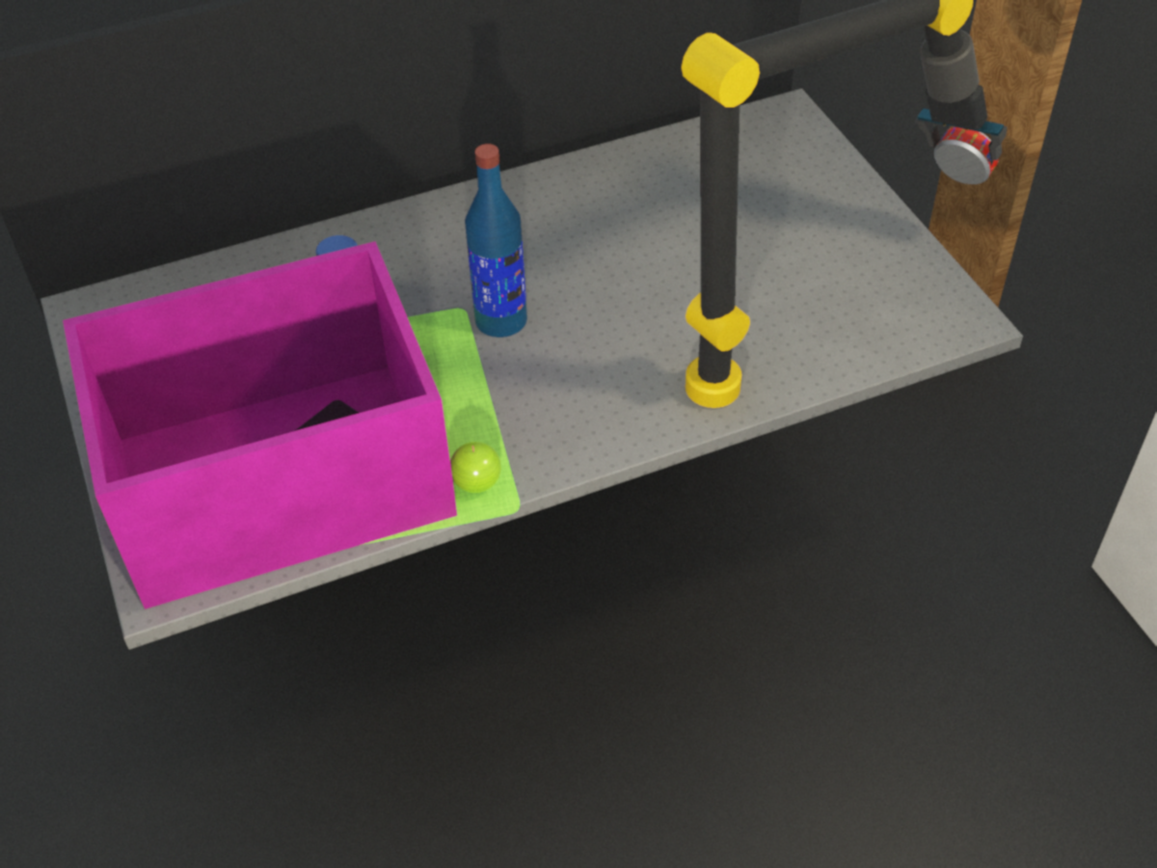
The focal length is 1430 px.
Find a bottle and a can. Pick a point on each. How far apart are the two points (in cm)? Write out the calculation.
Bottle: pixel (495, 252), depth: about 193.5 cm
Can: pixel (964, 155), depth: about 199.7 cm
Offset in the image plane: about 66.5 cm
Depth offset = 199.7 - 193.5 = 6.2 cm
Distance = sqrt(offset in the image plane^2 + depth offset^2) = sqrt(66.5^2 + 6.2^2) = 66.8 cm
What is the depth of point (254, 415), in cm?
195.8
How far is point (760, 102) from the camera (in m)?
2.413
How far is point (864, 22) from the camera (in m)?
1.693
